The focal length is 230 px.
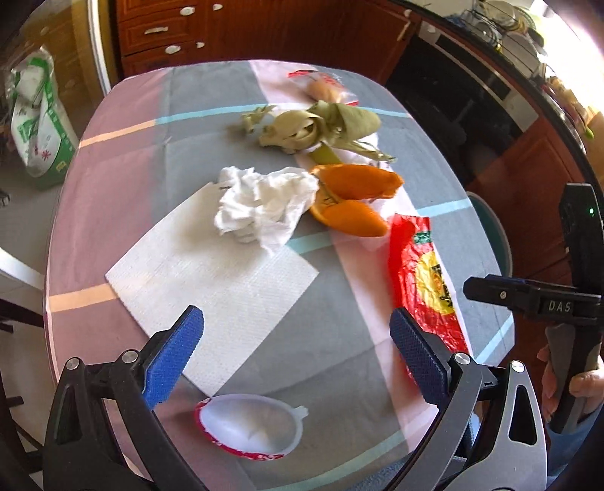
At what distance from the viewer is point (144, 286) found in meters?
0.157

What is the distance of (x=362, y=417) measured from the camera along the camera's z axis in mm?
153

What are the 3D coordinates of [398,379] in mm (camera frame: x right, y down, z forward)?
(96, 124, 173)

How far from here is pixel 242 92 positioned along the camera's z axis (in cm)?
28.4

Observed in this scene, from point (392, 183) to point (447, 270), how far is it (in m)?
0.138

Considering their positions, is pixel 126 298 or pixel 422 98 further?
pixel 422 98

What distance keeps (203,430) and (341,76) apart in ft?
1.856

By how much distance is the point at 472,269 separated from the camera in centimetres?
24.9

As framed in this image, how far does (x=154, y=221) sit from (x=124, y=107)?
0.756 ft

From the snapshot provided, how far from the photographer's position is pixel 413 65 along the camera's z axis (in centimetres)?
63.5

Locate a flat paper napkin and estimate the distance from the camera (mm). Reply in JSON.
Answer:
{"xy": [211, 272], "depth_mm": 177}

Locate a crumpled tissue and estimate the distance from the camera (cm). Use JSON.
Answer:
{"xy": [261, 204], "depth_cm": 17.8}

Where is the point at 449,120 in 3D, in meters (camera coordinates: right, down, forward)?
(0.552, -0.447, 0.602)

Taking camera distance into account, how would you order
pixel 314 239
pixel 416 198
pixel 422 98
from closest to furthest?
pixel 314 239 < pixel 416 198 < pixel 422 98

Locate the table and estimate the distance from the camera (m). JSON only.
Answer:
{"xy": [125, 159], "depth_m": 0.198}

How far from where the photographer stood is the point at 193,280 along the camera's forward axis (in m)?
0.171

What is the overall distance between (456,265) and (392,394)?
179mm

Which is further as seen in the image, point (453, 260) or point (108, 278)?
point (453, 260)

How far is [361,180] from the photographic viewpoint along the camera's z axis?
198 millimetres

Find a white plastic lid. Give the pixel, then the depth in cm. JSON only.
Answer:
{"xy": [249, 427], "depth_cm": 13.0}

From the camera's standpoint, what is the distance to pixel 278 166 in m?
0.237
